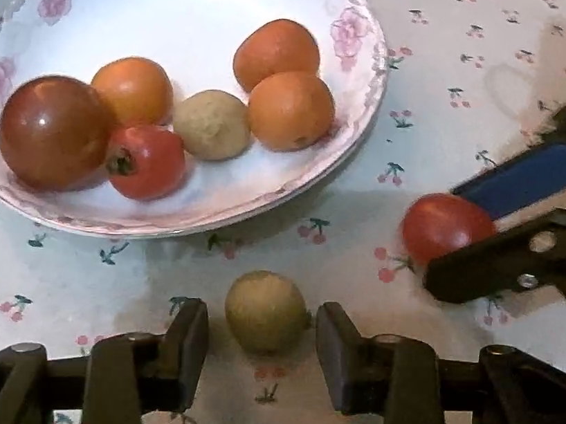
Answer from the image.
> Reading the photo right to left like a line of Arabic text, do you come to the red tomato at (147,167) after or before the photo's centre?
after
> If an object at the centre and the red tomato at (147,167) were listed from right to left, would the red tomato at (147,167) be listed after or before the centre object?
after
